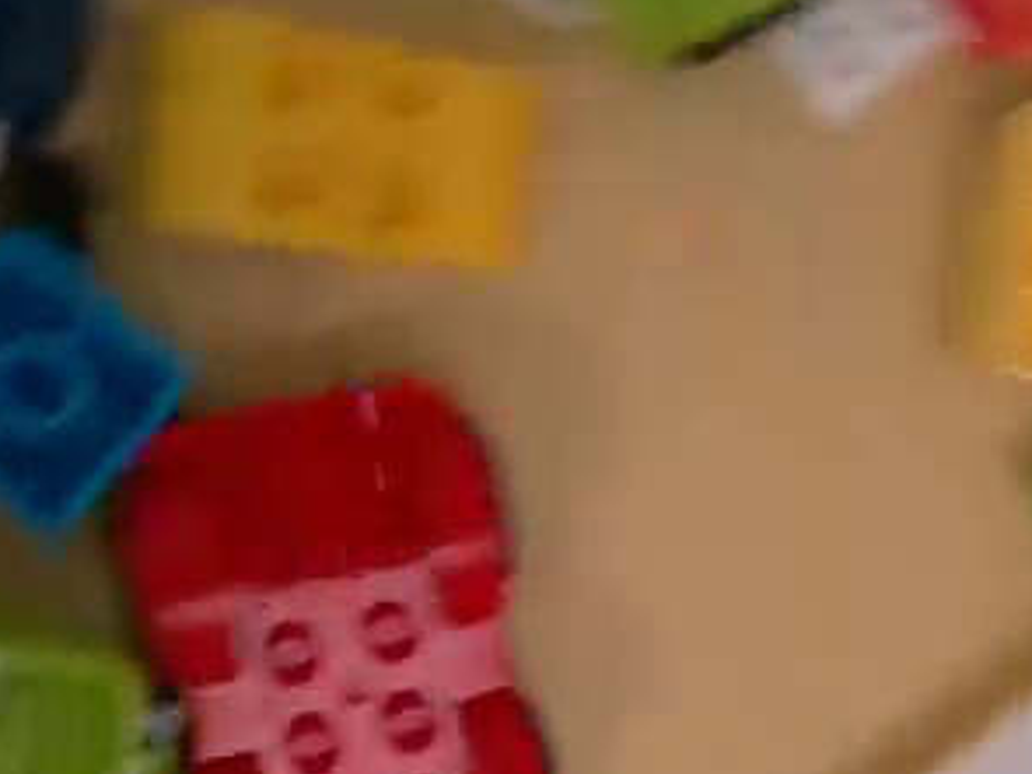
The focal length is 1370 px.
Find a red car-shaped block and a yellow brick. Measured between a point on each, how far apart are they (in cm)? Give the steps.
Red car-shaped block: at (355, 670), depth ≈ 22.0 cm
Yellow brick: at (337, 131), depth ≈ 21.0 cm
Difference across the image ≈ 8.4 cm
Depth difference = 22.0 - 21.0 = 1.0 cm
Straight-line distance = √(difference across the image² + depth difference²) = √(8.4² + 1.0²) = 8.5 cm
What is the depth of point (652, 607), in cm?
26.4
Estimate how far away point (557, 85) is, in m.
0.240
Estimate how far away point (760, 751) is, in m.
0.277
